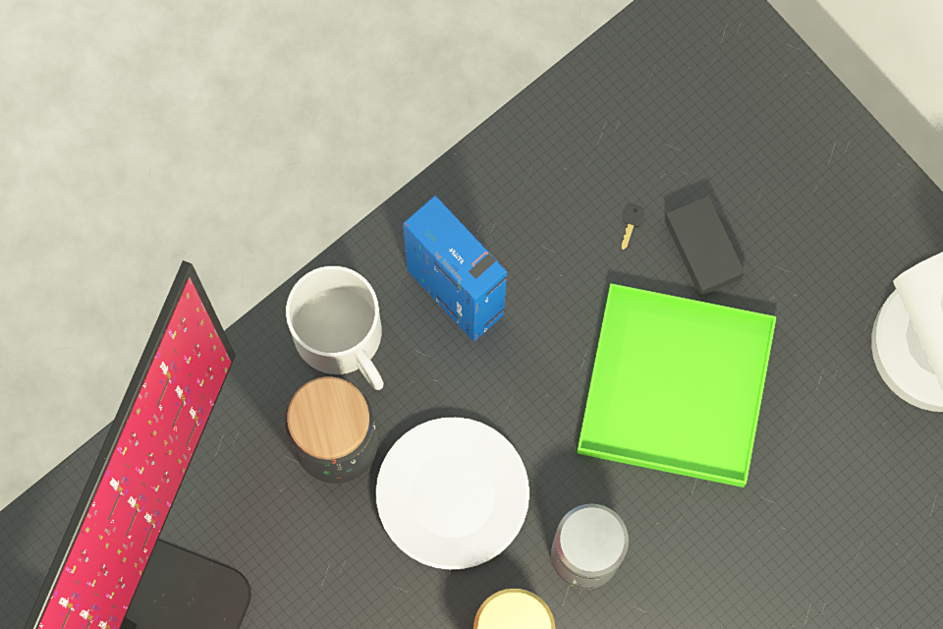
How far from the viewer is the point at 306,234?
3207mm

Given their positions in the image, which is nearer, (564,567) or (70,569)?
(70,569)

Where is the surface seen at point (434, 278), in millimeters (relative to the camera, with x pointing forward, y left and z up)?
(2168, 35, 34)

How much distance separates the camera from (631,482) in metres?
2.22

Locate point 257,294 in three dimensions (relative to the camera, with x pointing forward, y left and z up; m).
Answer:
(3.188, 0.295, 0.028)

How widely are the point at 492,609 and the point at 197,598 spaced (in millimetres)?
296

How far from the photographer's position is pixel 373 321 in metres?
2.25

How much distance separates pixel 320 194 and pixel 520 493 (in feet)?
3.63

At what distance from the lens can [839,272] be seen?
2.27 metres

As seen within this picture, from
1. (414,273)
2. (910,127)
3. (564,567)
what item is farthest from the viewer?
(910,127)

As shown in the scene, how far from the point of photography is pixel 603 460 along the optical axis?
87.63 inches

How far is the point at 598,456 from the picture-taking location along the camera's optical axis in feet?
7.28

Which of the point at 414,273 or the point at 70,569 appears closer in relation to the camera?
the point at 70,569

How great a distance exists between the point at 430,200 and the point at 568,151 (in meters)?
0.25

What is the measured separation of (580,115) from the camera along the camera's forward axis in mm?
2302

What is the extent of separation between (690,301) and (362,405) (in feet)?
1.17

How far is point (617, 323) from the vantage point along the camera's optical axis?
2.25 metres

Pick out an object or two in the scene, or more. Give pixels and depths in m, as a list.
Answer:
- tray (677,385): 2.239 m
- key (631,222): 2.275 m
